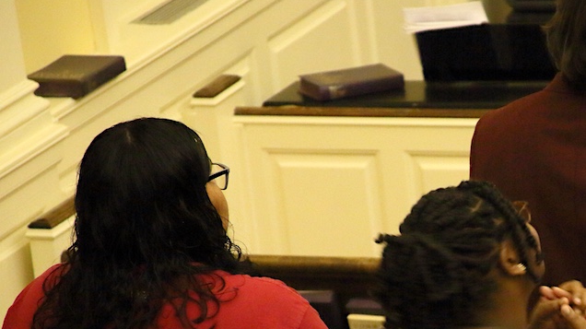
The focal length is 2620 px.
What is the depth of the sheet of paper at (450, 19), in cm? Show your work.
Opposite edges: (404, 21), (486, 13)
Real size: about 30.1 cm
Size in pixels = sqrt((486 - 404)^2 + (21 - 13)^2) = 82 px
Depth = focal length * real size / size in pixels = 2620 * 30.1 / 82 = 961.7 cm
